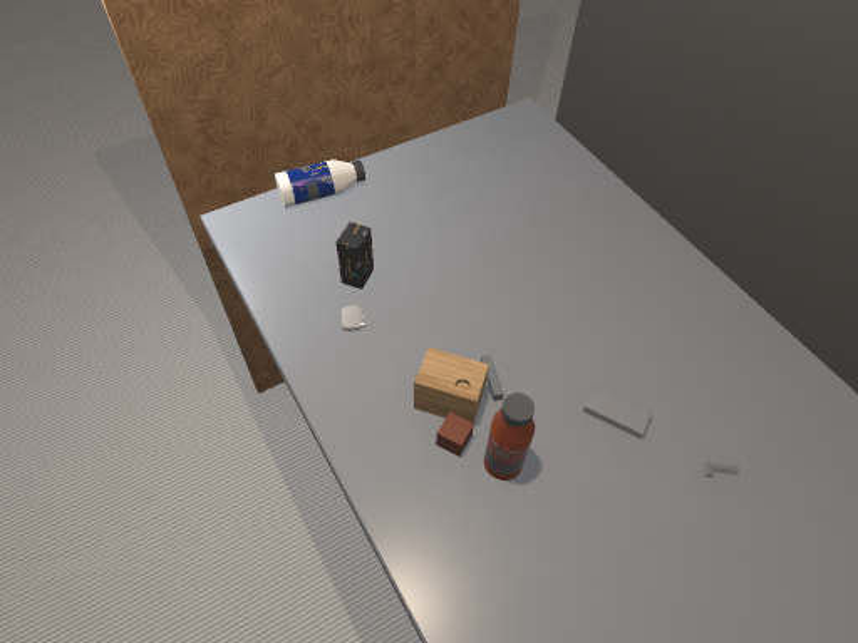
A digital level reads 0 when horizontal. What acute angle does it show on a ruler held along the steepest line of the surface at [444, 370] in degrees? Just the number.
0
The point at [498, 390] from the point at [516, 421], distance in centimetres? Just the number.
14.7
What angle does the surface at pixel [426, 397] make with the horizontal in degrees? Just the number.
90
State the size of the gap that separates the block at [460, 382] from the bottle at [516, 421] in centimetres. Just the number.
3.2
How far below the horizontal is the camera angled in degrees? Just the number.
54
